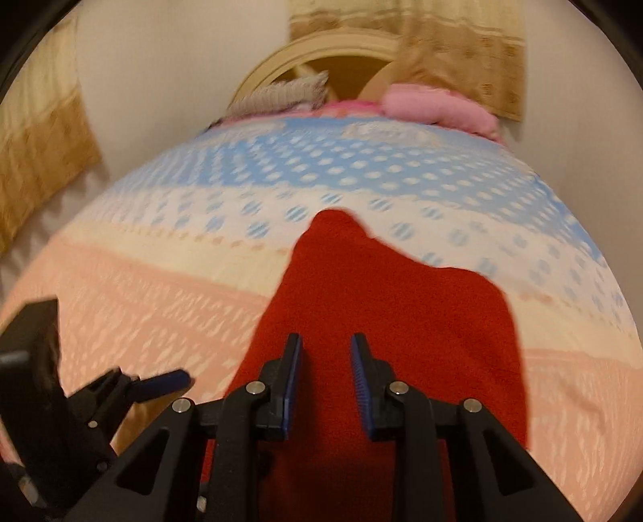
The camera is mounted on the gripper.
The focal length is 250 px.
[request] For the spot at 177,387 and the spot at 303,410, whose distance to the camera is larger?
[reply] That would be the spot at 177,387.
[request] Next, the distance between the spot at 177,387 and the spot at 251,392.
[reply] About 139 mm.
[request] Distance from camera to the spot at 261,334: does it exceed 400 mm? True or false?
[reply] false
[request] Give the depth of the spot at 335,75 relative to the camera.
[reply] Maybe 1172 mm.
